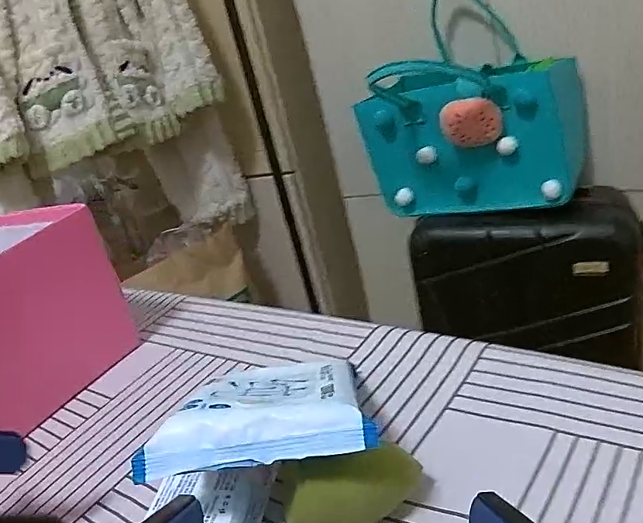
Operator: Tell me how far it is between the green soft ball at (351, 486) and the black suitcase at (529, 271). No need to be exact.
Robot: 674 millimetres.
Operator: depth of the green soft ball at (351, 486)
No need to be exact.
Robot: 194 millimetres.
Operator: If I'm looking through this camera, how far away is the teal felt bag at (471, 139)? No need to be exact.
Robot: 773 millimetres.
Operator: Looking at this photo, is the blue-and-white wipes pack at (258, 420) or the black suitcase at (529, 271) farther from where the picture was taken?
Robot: The black suitcase.
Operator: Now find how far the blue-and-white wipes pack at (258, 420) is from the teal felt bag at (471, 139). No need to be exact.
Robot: 665 millimetres.
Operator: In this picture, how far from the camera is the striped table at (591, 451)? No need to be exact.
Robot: 216 millimetres.
